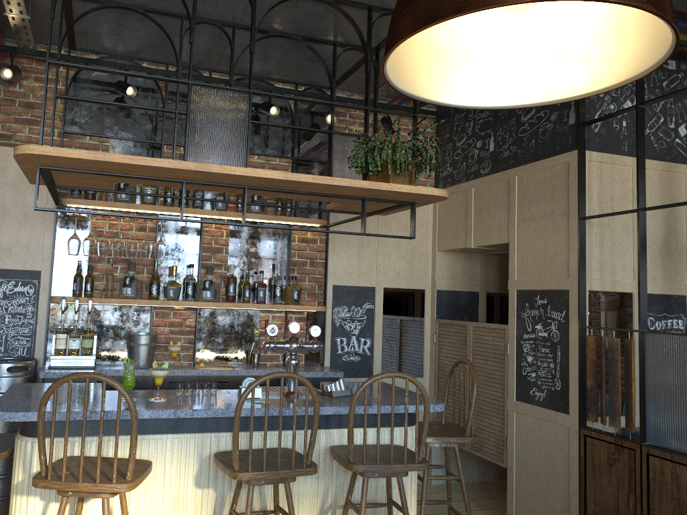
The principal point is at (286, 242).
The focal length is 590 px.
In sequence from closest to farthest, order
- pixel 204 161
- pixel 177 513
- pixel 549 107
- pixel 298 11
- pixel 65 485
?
pixel 65 485
pixel 177 513
pixel 204 161
pixel 298 11
pixel 549 107

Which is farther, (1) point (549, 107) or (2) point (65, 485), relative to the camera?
(1) point (549, 107)

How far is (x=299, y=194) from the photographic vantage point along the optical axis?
11.5 feet

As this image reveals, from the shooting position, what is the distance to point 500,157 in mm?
4457

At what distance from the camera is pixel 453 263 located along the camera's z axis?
523 cm

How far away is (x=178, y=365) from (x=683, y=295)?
3.54 meters

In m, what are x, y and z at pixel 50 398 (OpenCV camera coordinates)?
(-1.18, 0.78, 2.95)

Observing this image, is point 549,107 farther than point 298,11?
Yes

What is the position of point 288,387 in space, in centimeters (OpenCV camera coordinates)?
(1, 81, 329)

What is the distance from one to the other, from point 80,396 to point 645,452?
117 inches

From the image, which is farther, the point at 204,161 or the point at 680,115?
the point at 680,115

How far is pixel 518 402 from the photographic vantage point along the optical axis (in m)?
4.06

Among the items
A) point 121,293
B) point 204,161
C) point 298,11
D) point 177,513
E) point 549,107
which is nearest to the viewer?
point 177,513

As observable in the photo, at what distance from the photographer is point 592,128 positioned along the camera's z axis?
378 cm

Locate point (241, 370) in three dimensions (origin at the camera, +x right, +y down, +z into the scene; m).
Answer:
(-0.34, 0.96, 4.42)

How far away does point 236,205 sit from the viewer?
4.67 m

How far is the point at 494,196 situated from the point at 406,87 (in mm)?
3818

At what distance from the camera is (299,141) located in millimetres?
4954

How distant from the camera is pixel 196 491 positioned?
2.92 m

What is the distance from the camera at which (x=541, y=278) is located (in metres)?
3.94

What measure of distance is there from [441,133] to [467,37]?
448cm

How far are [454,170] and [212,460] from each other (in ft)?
10.6

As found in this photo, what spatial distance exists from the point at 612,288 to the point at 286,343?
2097 mm
